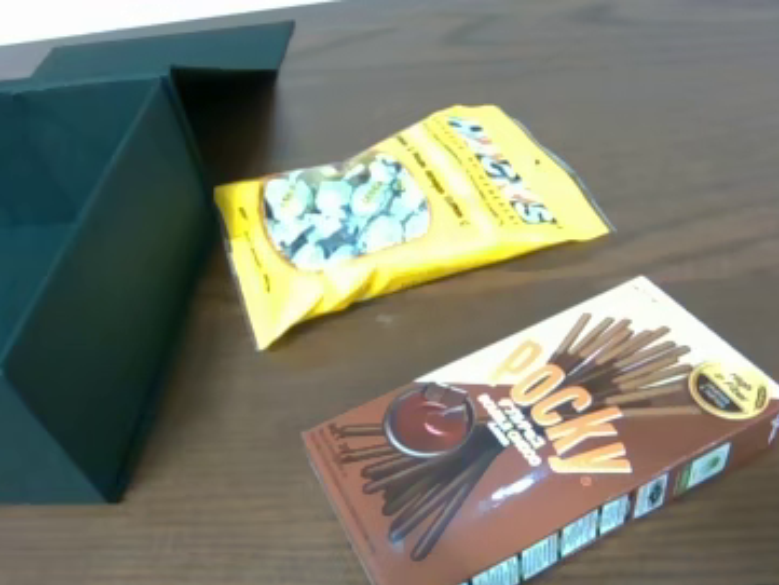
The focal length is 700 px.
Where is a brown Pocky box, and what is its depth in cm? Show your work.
Pixel: (506, 460)
Edges: (353, 541), (735, 349)
Apparent size = sqrt((735 - 353)**2 + (541 - 349)**2) = 428 px
Real size ~ 14.7 cm
Depth = focal length * real size / apparent size = 700 * 14.7 / 428 = 24.0 cm
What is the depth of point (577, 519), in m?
0.212
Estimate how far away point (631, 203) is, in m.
0.339
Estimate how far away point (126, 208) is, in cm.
27.8
